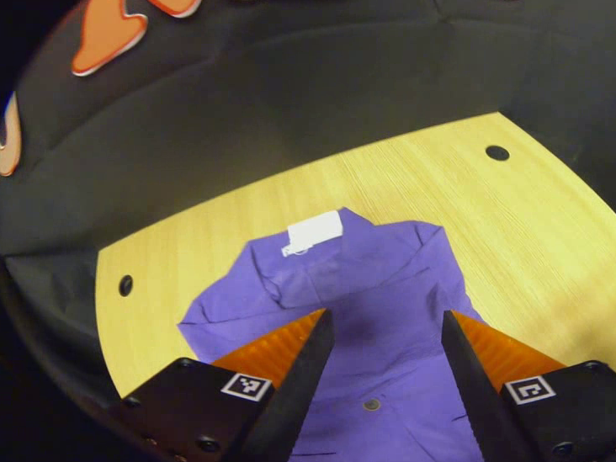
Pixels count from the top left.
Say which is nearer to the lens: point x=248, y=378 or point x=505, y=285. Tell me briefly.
Closer: point x=248, y=378
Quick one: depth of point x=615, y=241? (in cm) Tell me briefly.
Looks like 25.0 cm.
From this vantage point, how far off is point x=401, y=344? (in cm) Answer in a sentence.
The depth is 30.3 cm.
